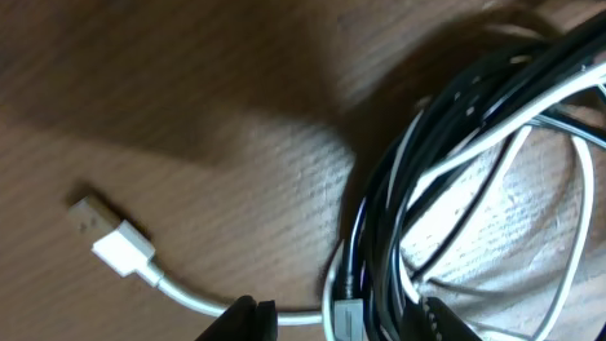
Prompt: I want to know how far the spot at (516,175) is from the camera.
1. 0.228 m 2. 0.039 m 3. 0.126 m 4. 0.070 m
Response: 3

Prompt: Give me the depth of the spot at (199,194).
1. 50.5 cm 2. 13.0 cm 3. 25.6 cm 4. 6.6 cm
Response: 2

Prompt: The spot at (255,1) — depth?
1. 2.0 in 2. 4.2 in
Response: 2

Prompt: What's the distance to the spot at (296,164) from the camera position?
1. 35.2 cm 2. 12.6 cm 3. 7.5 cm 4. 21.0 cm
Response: 2

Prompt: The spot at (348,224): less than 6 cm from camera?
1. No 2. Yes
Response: 1

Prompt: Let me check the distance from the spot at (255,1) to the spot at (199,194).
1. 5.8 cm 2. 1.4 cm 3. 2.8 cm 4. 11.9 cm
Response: 1

